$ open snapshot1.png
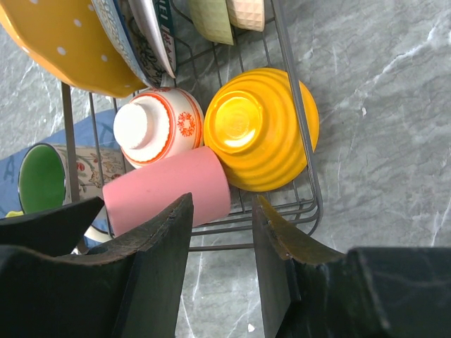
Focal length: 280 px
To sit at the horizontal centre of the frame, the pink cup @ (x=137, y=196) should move right.
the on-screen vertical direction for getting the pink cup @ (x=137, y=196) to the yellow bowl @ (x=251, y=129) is up
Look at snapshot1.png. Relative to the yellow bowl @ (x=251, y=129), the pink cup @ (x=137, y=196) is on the left in the image.
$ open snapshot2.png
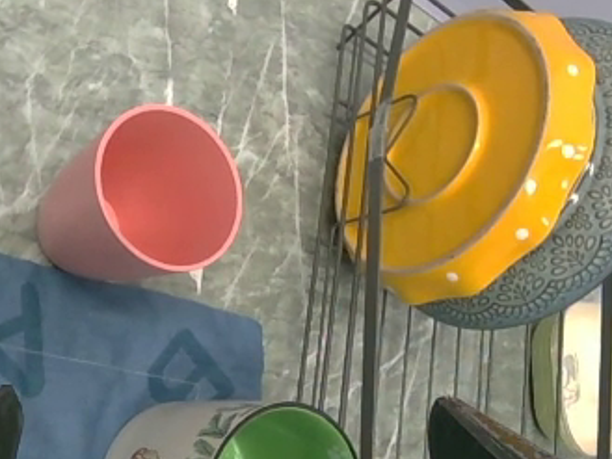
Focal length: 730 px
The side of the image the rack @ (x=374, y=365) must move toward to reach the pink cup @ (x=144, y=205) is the left.
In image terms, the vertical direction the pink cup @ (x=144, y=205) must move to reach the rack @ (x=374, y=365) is down.
